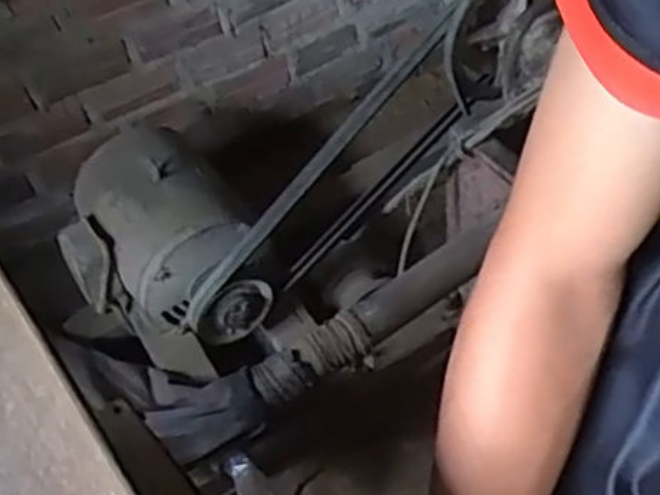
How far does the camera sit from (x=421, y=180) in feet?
4.72

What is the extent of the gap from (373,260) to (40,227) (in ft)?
2.51

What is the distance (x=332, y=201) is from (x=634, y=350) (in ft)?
4.65

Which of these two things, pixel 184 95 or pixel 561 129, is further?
pixel 184 95

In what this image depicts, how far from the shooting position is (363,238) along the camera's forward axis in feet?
5.22

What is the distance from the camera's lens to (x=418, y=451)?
153.9 cm

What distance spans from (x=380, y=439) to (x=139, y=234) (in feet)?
1.97

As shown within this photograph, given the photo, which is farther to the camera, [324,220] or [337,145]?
[324,220]

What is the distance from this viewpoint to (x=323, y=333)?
1182 mm

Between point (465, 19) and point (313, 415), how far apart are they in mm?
798

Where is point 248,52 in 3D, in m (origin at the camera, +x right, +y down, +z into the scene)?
(-0.186, -0.449, 1.856)

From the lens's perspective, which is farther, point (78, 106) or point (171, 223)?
point (78, 106)

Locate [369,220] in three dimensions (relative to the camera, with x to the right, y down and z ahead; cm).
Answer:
(7.6, -5.3, 155.6)

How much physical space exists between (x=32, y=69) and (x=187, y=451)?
2.839 feet

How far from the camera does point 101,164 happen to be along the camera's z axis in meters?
1.47

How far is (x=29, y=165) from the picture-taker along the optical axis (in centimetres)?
174.4

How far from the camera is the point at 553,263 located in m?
0.34

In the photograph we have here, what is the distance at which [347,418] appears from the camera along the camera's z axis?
5.236 feet

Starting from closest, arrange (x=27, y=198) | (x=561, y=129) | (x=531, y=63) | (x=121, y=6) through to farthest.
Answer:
1. (x=561, y=129)
2. (x=531, y=63)
3. (x=121, y=6)
4. (x=27, y=198)

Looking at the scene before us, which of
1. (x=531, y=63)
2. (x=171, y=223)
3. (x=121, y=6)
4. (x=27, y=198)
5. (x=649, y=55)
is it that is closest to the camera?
(x=649, y=55)

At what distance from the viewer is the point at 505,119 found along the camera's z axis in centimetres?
127.1

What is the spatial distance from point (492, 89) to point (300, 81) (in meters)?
0.69

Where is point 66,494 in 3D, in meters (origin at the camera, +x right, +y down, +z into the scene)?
(-0.145, 0.136, 0.455)
